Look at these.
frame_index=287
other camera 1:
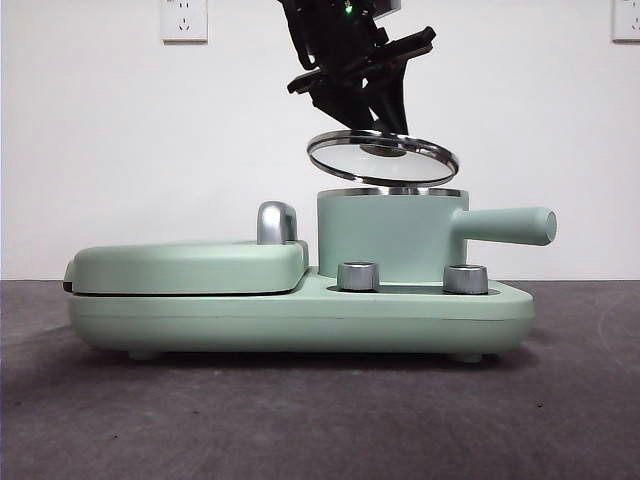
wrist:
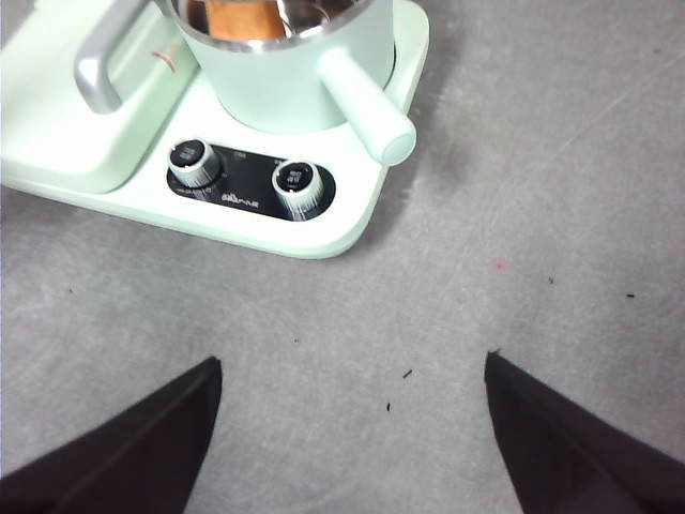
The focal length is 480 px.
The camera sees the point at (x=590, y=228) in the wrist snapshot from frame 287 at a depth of 0.37 m.
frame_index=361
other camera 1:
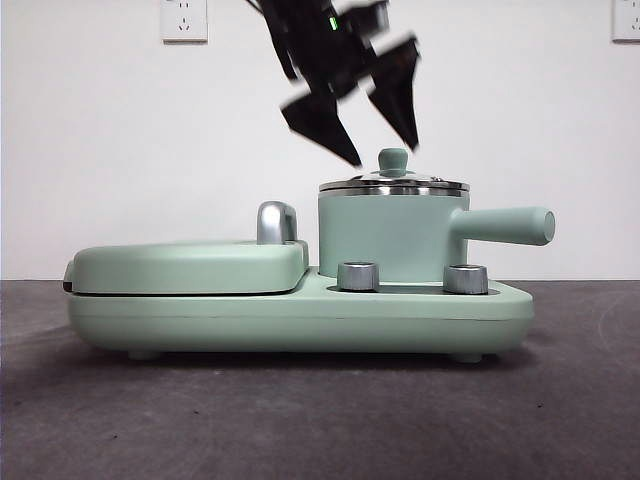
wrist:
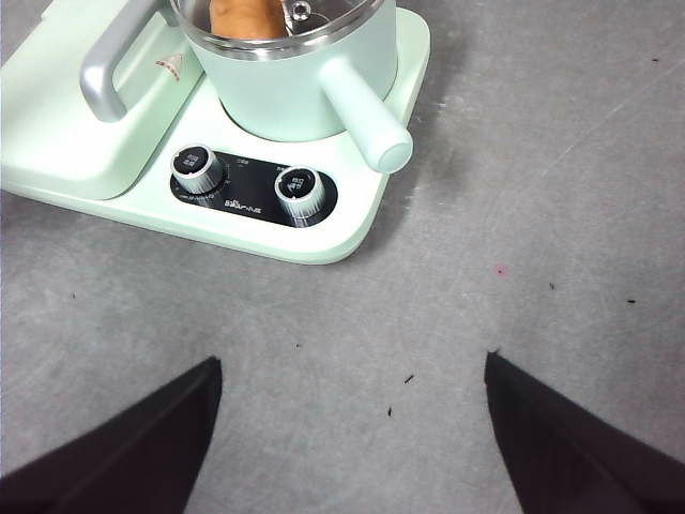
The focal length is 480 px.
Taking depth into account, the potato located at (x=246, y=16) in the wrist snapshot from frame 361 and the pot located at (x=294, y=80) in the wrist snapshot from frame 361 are 0.06 m apart.
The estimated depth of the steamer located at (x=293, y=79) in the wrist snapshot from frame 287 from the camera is 0.32 m.
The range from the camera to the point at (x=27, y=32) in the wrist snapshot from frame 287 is 0.42 m.
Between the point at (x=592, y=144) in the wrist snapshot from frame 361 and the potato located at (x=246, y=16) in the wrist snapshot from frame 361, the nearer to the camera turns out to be the potato located at (x=246, y=16) in the wrist snapshot from frame 361.
